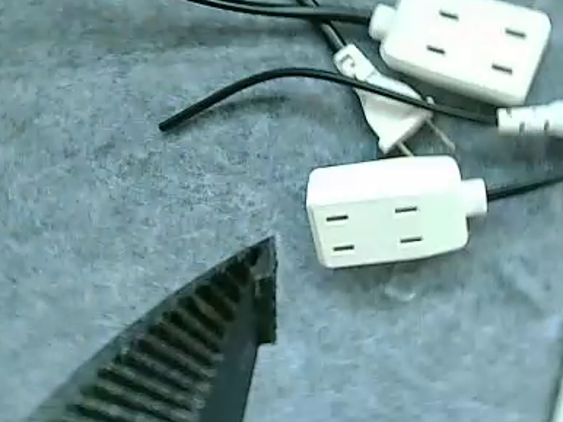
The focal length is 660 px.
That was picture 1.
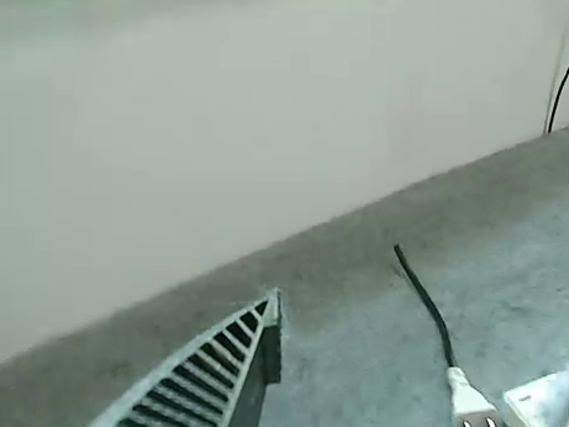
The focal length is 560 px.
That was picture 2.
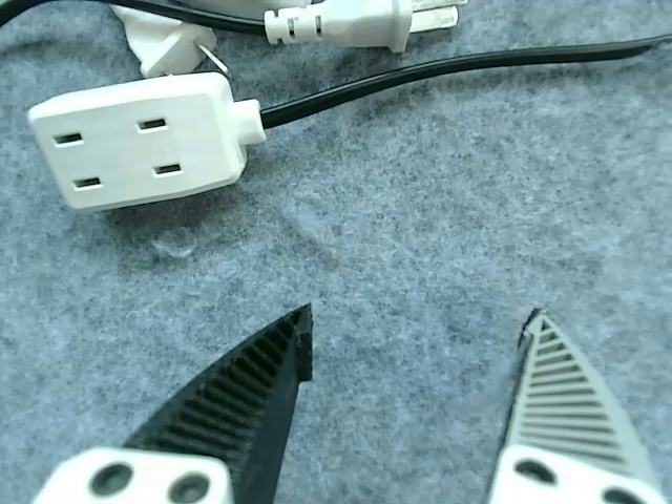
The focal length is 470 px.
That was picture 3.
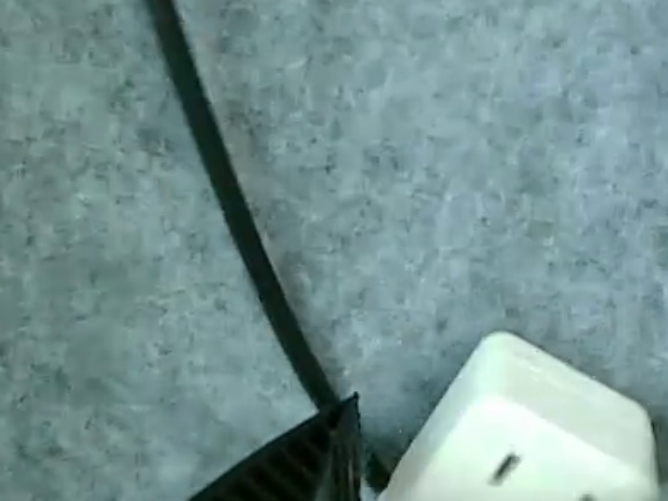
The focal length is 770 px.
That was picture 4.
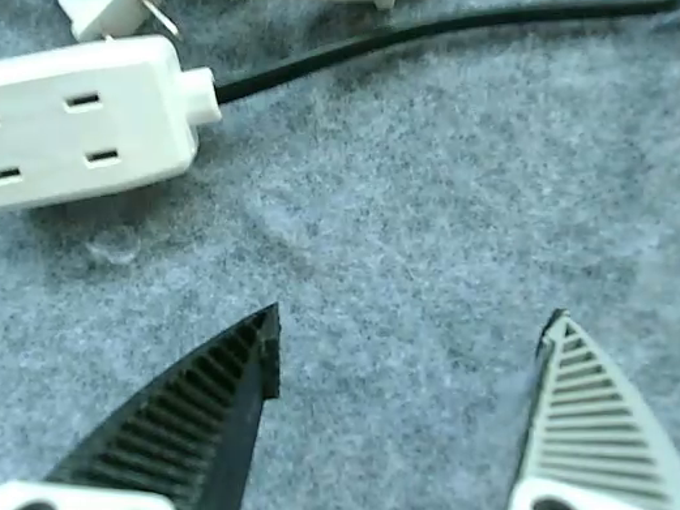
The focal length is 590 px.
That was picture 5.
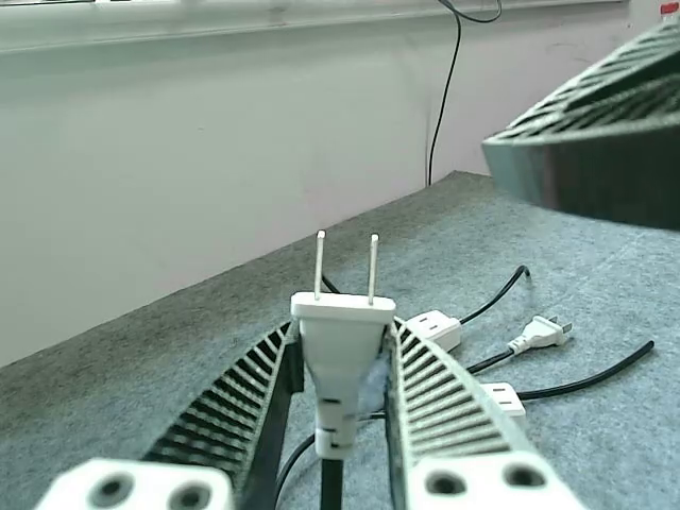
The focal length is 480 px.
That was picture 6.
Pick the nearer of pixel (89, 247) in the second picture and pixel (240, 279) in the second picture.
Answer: Going with pixel (240, 279) in the second picture.
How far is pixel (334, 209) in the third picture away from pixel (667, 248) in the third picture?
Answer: roughly 0.124m
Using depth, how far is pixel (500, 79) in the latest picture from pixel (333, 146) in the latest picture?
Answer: 0.365m
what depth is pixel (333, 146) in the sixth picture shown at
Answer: Roughly 0.585m from the viewpoint.
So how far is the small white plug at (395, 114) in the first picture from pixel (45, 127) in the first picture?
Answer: Roughly 0.141m.
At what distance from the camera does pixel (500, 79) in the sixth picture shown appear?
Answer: Somewhere near 0.779m.
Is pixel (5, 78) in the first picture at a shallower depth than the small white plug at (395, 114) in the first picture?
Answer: No.
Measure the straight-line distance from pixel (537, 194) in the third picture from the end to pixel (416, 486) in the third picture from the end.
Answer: That's roughly 0.051m.
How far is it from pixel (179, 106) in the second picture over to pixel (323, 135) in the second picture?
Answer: Somewhere around 0.132m.
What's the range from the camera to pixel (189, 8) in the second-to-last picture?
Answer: 0.200m, roughly.
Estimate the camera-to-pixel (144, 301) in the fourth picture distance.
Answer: That's 0.151m.
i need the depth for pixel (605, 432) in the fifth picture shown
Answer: Depth: 0.095m.
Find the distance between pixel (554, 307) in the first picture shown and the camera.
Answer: Around 0.224m.
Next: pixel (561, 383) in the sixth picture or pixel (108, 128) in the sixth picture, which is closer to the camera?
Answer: I'd say pixel (561, 383) in the sixth picture.
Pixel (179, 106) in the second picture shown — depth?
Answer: About 0.416m from the camera.
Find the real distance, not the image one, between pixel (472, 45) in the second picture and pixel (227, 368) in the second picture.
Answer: The distance is about 0.519m.
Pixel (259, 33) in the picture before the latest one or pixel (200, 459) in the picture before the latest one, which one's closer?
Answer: Pixel (200, 459) in the picture before the latest one is closer.
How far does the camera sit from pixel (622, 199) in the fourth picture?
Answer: Its depth is about 0.116m.
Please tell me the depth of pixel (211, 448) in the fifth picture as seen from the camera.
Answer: About 0.090m.
